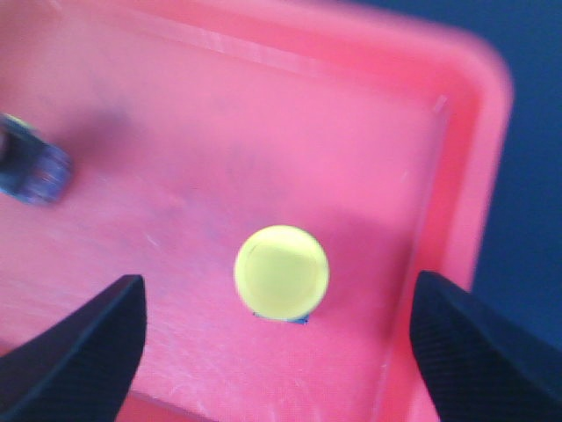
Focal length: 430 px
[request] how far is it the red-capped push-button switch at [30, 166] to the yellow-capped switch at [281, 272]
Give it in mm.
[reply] About 152 millimetres apart.
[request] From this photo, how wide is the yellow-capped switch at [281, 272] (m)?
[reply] It measures about 0.041 metres.
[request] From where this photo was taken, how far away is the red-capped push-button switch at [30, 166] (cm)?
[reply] The camera is 23.6 centimetres from the red-capped push-button switch at [30, 166].
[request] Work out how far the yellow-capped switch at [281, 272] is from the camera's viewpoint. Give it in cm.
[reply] Somewhere near 18.9 centimetres.
